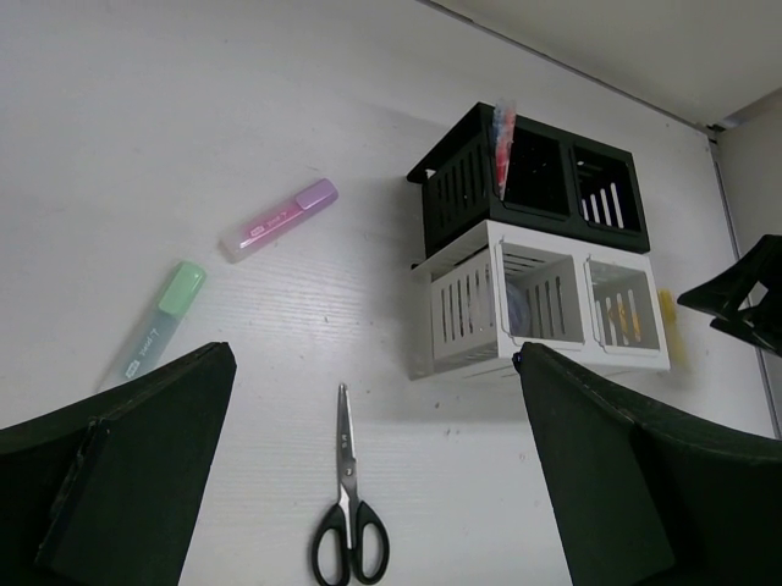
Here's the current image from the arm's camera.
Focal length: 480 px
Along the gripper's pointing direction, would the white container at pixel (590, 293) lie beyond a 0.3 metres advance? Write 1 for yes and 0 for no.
0
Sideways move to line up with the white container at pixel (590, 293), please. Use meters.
0.167 metres to the right.
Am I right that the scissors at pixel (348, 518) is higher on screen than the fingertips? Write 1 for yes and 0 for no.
0.
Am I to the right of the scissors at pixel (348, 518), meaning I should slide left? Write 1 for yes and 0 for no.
1
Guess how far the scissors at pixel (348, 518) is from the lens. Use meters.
~0.378 metres.
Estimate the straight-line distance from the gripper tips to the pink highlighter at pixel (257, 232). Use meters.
~0.282 metres.
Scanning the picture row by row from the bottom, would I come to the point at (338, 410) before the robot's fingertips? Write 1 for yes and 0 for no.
1.
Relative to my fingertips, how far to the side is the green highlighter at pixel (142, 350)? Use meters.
0.173 metres to the left.
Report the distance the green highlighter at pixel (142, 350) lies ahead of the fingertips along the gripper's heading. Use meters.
~0.103 metres.
